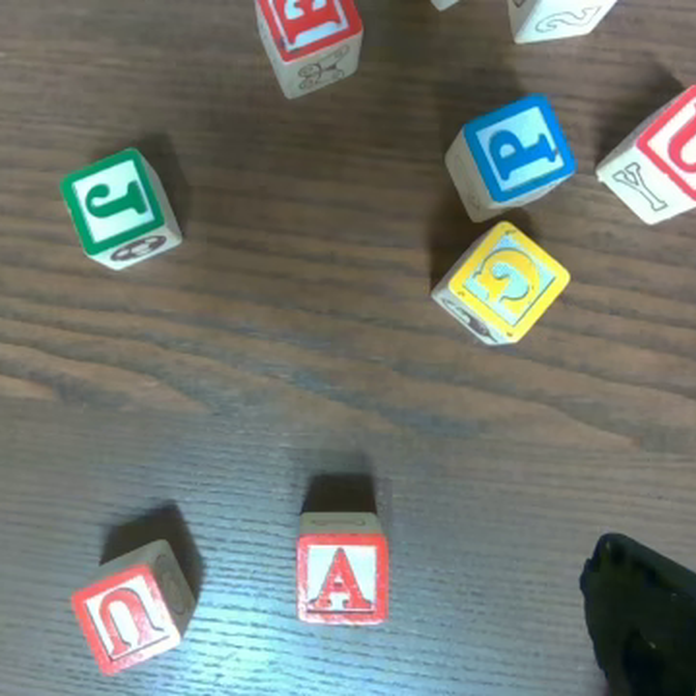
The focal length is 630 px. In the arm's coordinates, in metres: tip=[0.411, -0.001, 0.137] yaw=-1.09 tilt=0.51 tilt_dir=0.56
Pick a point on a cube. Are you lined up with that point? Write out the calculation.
Cube: pixel (341, 577)
Going straight down, the gripper lands at: (285, 457)
Offset right in the picture ≈ 0.020 m
Offset up in the picture ≈ -0.035 m
Picture right, in the arm's axes = (cos(yaw), sin(yaw)) = (cos(-1.09), sin(-1.09)) = (0.462, -0.887)
Picture up, in the arm's axes = (-sin(yaw), cos(yaw)) = (0.887, 0.462)
Move = offset right × picture right + offset up × picture up = 0.020 × (0.462, -0.887) + (-0.035) × (0.887, 0.462) = (-0.022, -0.034) m
New position = tip + move = (0.411, -0.001) + (-0.022, -0.034) = (0.389, -0.035) m
Distance to move = √((-0.022)² + (-0.034)²) = 0.040 m
Lined up (within 0.02 m)? 0.040 ≥ 0.02, so no
